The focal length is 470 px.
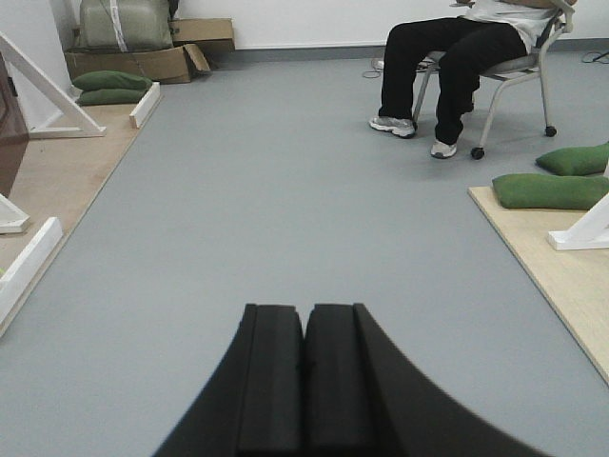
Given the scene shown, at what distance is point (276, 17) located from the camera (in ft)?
12.592

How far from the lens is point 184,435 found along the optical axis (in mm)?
89

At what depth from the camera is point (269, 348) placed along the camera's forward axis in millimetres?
117

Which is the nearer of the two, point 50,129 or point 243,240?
point 243,240

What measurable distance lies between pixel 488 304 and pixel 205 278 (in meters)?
0.894

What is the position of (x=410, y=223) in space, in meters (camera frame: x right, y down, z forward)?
(0.413, 0.044, 1.820)

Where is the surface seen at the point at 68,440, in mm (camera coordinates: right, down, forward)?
(-532, 517, 1070)

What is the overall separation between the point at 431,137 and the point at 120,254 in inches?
66.34

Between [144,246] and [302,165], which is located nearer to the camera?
[144,246]

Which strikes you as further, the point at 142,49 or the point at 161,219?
the point at 142,49

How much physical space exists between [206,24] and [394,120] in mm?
1875

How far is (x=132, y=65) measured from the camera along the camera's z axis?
3.407 m

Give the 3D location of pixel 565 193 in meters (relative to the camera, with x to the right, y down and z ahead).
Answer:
(1.001, -0.069, 1.814)

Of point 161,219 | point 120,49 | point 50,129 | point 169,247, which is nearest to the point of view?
point 169,247

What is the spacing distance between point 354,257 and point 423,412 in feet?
5.110

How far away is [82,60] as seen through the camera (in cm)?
337.6

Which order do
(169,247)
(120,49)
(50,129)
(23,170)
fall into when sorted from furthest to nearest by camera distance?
(120,49), (50,129), (23,170), (169,247)

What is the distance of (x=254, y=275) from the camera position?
1.563 meters

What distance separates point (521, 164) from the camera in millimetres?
2239

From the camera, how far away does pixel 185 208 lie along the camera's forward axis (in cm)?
194.8

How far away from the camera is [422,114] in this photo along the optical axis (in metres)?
2.839

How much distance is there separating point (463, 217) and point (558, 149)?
2.330 ft

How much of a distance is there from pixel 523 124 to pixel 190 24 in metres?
2.487
